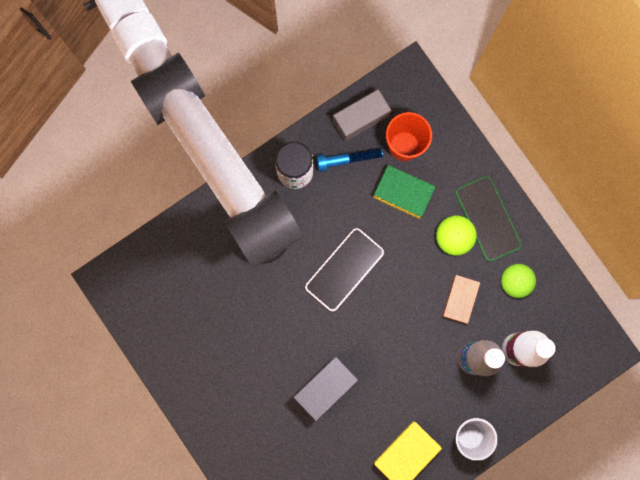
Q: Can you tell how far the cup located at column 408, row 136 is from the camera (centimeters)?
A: About 197 cm from the camera.
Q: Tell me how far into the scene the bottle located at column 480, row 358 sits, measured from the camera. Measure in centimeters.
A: Its depth is about 175 cm.
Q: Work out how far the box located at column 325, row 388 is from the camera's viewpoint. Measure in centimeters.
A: I'd say 187 cm.
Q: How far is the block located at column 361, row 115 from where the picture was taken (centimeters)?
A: 192 cm or so.
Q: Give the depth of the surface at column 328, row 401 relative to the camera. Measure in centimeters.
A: 187 cm, roughly.
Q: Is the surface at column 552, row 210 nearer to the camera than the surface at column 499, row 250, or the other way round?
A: The surface at column 499, row 250 is in front.
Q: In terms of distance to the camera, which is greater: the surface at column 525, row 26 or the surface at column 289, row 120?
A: the surface at column 289, row 120
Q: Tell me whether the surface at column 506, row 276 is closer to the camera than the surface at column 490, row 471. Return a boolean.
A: true
